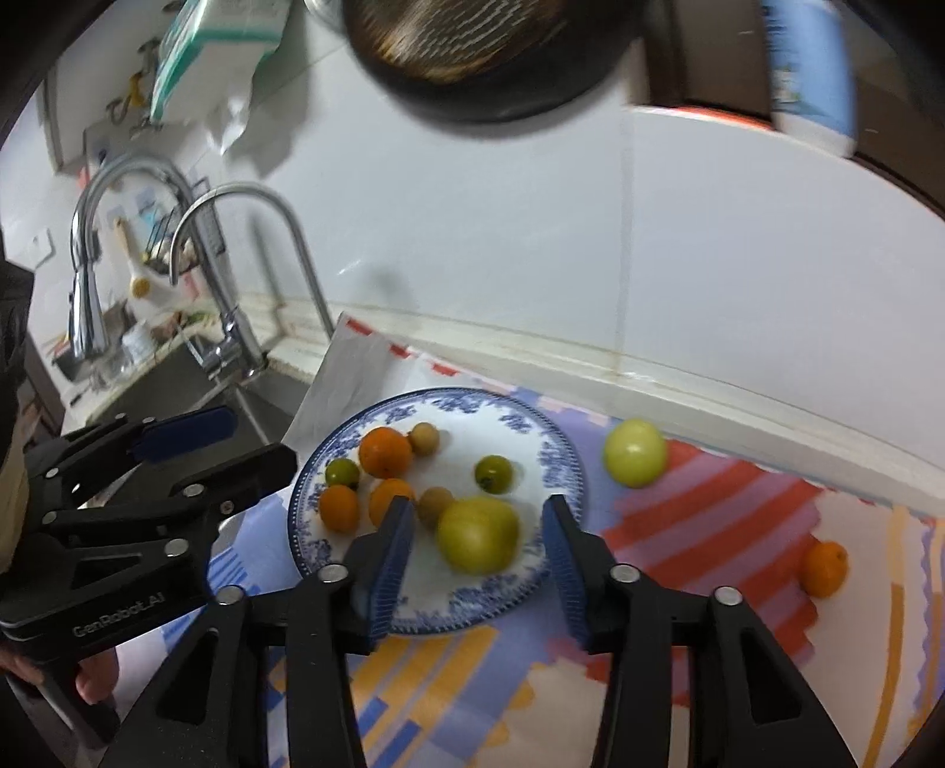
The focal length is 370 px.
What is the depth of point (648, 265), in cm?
21.0
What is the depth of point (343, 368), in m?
0.301
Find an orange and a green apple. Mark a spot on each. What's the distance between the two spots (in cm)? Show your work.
Orange: pixel (385, 454), depth ≈ 25.4 cm
Green apple: pixel (635, 449), depth ≈ 22.6 cm
Difference across the image ≈ 17.1 cm
Depth difference = 25.4 − 22.6 = 2.8 cm
Straight-line distance = √(difference across the image² + depth difference²) = √(17.1² + 2.8²) = 17.3 cm
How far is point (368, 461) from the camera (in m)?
0.255
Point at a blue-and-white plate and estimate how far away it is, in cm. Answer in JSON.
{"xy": [477, 422], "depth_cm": 30.5}
